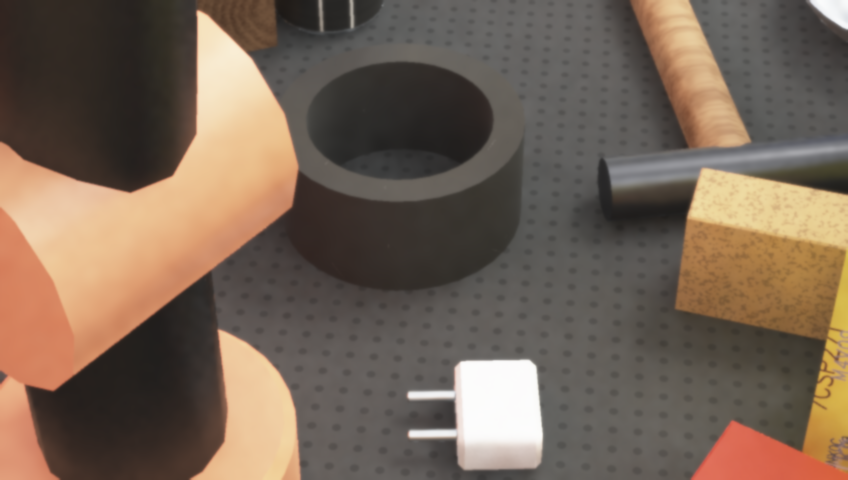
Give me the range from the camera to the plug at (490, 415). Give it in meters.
0.63 meters.
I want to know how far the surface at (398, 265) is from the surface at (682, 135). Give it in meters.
0.16 meters.
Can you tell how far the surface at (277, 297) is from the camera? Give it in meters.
0.70 meters.
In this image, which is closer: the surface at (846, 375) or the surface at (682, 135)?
The surface at (846, 375).
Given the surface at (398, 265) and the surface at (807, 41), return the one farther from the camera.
The surface at (807, 41).
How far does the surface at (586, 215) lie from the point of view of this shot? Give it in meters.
0.73 meters.
